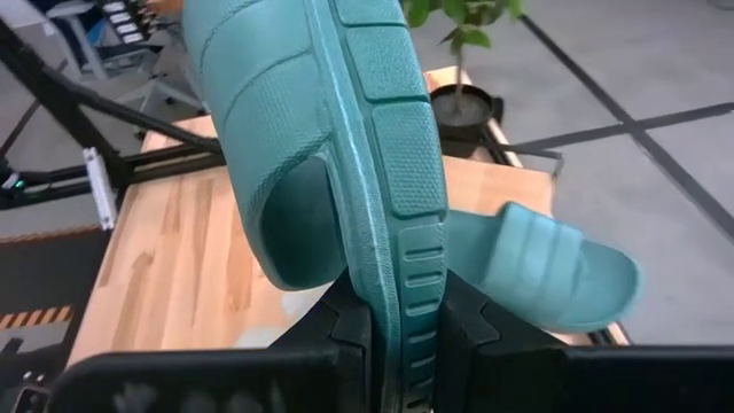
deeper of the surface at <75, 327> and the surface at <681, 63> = surface at <681, 63>
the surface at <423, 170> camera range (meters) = 0.08
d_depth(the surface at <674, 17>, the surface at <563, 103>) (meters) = 0.39
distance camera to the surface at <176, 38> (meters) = 1.77
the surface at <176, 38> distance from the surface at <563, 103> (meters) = 2.02
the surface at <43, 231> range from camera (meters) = 1.89
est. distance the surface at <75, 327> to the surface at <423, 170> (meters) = 0.71
